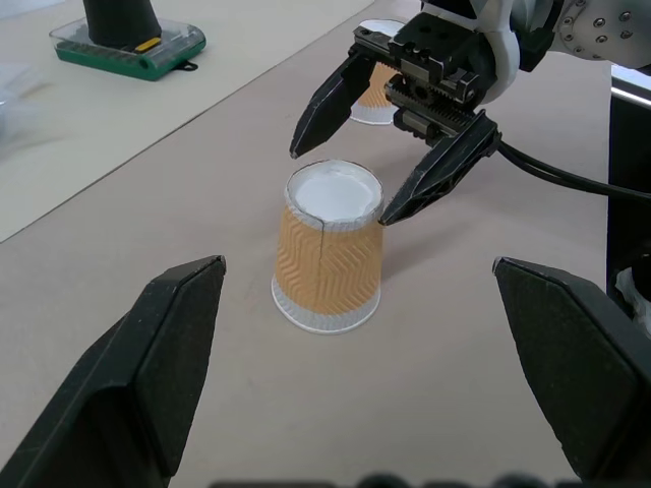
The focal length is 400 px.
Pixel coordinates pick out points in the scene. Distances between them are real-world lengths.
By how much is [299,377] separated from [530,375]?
6.12 inches

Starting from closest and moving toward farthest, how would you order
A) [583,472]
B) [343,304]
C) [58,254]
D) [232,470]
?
[583,472], [232,470], [343,304], [58,254]

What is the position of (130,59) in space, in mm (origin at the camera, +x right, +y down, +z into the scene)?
(-213, -203, 443)

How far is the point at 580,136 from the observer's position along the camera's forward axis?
0.42 meters

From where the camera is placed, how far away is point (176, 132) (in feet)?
1.26

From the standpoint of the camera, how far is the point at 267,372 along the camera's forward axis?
0.735ft

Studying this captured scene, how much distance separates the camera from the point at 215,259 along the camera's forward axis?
0.10 m

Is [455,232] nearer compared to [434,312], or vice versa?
[434,312]

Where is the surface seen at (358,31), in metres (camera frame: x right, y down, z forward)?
(0.021, -0.124, 0.235)

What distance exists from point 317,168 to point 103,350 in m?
0.17

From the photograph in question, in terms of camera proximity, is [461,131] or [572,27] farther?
[572,27]

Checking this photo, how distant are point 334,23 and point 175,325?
2.125 feet

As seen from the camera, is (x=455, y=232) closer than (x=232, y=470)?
No

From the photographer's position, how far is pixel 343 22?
61.7 cm

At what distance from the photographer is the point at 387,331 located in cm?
24.6

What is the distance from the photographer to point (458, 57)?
201mm

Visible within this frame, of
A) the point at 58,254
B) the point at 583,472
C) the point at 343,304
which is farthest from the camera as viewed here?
the point at 58,254

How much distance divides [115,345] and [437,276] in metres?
0.24

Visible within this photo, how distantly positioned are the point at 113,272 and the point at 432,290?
0.21 m

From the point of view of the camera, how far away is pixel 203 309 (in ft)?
0.29

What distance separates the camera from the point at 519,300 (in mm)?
91

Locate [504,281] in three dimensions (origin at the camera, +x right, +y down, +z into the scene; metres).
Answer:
(0.044, 0.010, 0.098)

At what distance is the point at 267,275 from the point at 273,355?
5.9 cm
